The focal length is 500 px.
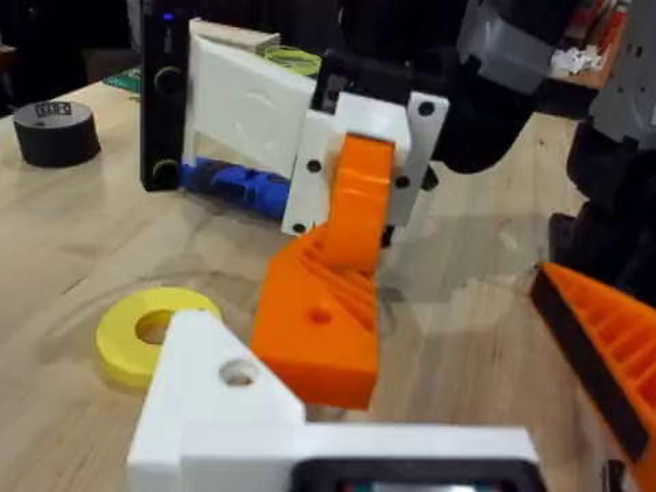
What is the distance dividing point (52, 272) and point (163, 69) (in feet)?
0.710

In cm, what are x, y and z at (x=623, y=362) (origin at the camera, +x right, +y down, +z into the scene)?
(9.2, 3.6, 16.0)

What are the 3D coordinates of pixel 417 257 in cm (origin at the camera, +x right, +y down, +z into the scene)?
(8.7, 1.1, 49.4)

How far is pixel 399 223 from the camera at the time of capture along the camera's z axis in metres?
0.276

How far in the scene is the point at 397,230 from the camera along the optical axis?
1.744 feet

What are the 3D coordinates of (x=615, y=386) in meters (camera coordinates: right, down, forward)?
(0.086, 0.042, 0.153)

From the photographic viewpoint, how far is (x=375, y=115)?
22.1 centimetres

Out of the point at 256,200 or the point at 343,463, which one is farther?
the point at 256,200

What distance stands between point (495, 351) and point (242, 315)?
20.3cm

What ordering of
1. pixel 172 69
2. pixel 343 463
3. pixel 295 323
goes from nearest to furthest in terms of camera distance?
pixel 343 463 < pixel 295 323 < pixel 172 69

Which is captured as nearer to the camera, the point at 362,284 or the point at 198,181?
the point at 362,284

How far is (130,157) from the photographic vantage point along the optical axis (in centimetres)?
59.3

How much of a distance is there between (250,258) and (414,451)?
0.372 metres

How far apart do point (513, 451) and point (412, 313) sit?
329 mm

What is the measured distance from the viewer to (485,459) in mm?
100

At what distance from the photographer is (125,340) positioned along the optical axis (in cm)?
33.9

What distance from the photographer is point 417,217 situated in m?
0.556

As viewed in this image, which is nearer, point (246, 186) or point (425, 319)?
point (425, 319)

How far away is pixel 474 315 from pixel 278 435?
0.363 m

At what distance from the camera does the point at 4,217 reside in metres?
0.463

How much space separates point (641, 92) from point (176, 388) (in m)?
0.385

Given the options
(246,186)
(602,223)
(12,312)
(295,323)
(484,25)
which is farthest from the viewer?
(246,186)

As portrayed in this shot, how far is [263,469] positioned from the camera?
0.097 m
